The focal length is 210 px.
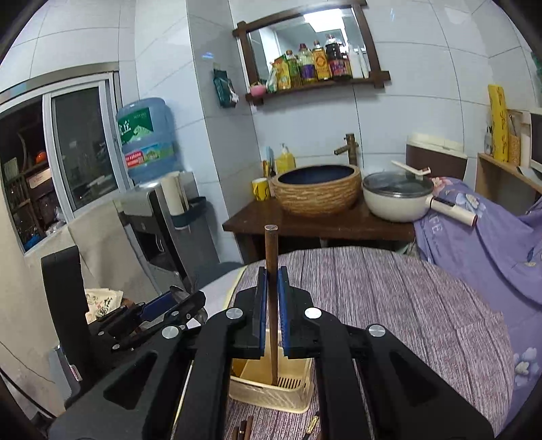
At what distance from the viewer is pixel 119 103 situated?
32.04 inches

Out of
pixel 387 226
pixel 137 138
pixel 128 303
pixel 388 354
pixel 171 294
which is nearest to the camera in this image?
pixel 388 354

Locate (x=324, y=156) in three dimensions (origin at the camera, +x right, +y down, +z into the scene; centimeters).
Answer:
(28.6, -33.3, 106.3)

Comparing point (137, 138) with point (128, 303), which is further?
point (137, 138)

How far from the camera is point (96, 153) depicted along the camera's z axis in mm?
817

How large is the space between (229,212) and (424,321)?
2.946ft

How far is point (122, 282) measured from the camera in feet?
2.960

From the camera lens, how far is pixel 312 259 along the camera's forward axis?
1.865 ft

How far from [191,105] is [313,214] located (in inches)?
28.52

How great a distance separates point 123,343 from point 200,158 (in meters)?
0.915

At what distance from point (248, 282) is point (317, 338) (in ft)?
1.547

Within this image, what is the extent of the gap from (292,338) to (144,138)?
3.150 ft

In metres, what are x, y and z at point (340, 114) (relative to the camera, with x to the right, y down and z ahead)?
(0.355, -0.524, 0.923)

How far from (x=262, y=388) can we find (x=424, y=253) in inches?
24.84

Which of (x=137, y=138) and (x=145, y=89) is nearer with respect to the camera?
(x=137, y=138)

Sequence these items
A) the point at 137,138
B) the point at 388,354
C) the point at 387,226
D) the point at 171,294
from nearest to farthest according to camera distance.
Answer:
the point at 388,354
the point at 171,294
the point at 387,226
the point at 137,138

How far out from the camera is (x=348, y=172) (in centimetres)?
89.2

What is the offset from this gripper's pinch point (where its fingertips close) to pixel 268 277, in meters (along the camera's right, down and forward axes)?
(-0.003, -0.001, -0.007)

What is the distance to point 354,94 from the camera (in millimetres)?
843

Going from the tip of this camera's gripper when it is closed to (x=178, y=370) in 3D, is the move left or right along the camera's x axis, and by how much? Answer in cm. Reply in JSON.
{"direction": "left", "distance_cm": 3.4}

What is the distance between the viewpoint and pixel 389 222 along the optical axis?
0.657m

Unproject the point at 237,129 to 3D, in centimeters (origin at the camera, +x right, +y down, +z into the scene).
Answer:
(-17.5, -46.4, 101.4)

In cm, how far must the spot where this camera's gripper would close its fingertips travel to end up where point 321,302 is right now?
34.4

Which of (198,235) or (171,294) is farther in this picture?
(198,235)

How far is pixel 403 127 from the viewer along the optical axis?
2.640ft

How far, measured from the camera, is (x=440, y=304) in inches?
11.90

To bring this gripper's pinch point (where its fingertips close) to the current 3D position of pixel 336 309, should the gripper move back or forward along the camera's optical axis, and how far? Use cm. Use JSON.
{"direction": "forward", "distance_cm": 26.3}
